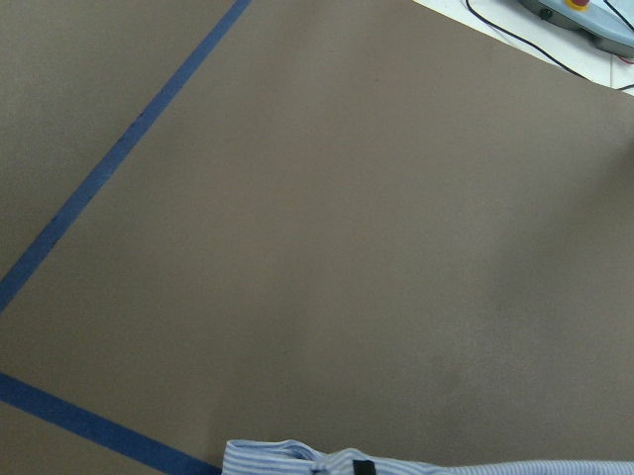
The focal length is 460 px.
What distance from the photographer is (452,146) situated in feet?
1.094

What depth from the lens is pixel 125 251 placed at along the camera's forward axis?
9.48 inches

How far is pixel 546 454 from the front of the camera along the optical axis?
0.791 feet

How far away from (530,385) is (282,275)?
0.499 feet

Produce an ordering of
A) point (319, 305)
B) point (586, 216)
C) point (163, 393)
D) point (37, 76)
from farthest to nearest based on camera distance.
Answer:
point (586, 216)
point (37, 76)
point (319, 305)
point (163, 393)

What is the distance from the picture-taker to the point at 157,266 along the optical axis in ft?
0.791

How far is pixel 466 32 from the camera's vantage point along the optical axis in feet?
1.328

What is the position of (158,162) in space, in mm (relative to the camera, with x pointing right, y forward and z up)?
(-93, 270, 45)

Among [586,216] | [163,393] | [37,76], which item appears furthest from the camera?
[586,216]

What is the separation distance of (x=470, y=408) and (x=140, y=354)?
170mm

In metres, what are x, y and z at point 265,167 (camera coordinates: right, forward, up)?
(-0.032, 0.286, 0.045)

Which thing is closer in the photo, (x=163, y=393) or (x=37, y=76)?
(x=163, y=393)

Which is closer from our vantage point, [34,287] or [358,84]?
[34,287]

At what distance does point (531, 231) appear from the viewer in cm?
31.3

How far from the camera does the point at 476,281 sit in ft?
0.931

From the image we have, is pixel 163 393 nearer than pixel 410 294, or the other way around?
pixel 163 393

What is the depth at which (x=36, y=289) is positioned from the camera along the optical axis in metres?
0.222

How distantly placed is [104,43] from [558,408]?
35.9cm

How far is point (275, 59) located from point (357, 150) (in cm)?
9.4

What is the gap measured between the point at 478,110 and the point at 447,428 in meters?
0.241

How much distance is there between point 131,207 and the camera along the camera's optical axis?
0.831 ft

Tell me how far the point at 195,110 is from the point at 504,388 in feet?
0.814

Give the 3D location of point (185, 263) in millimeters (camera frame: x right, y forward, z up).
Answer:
(-70, 246, -13)
